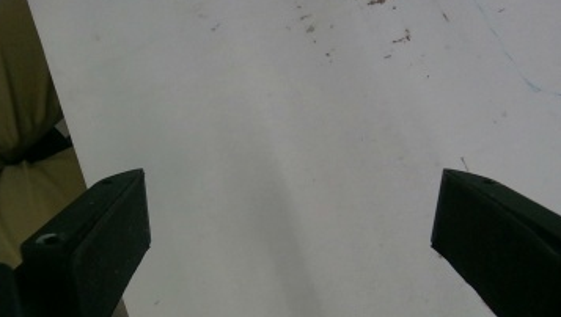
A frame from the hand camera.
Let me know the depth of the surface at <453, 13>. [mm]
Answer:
251 mm from the camera.
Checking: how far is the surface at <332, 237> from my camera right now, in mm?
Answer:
Maybe 222 mm.
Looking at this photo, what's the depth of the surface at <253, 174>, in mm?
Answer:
Its depth is about 228 mm.
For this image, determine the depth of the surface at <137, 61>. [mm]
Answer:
It's 242 mm away.
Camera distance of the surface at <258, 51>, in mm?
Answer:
It's 244 mm away.
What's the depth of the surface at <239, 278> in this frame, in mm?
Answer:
That's 216 mm.
